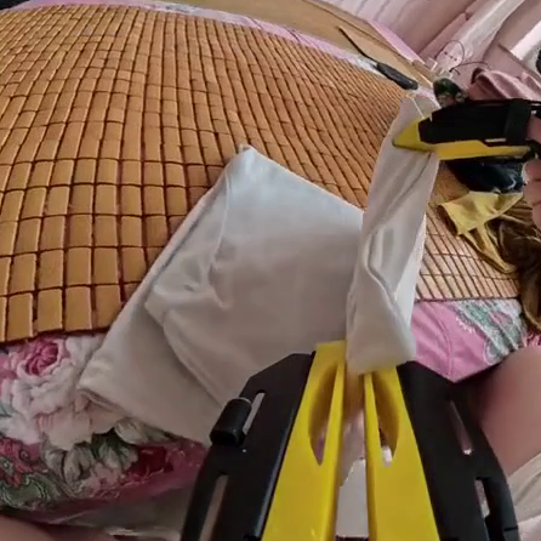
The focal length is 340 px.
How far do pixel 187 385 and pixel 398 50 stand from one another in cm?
178.4

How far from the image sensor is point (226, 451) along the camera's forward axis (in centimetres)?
7.6

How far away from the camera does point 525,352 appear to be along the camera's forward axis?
42.6 cm

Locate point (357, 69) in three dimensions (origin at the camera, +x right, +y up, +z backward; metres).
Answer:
(0.220, 0.614, -0.934)

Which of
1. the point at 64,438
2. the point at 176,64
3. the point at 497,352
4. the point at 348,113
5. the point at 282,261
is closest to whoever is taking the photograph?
the point at 64,438

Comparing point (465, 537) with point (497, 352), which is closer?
point (465, 537)

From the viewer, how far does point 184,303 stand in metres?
0.29

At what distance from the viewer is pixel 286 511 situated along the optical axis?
0.06m

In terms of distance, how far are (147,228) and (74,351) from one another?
13.5 cm

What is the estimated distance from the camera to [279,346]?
0.30m

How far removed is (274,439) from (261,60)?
0.79 metres

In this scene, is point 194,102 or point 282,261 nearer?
point 282,261

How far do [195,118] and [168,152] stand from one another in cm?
10.6

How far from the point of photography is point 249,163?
1.397ft

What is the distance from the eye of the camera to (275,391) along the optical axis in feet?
0.31

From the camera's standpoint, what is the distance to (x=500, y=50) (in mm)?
1627

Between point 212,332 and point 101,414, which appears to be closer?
point 101,414

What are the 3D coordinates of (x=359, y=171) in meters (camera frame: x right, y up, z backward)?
(0.139, 0.167, -0.548)

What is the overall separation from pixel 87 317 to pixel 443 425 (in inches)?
10.38

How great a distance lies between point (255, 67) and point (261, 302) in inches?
22.05

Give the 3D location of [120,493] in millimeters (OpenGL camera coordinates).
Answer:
(-136, -171, -235)

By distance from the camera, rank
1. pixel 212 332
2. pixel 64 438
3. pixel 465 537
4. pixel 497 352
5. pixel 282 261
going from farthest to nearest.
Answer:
pixel 497 352
pixel 282 261
pixel 212 332
pixel 64 438
pixel 465 537

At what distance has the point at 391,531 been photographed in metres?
0.05
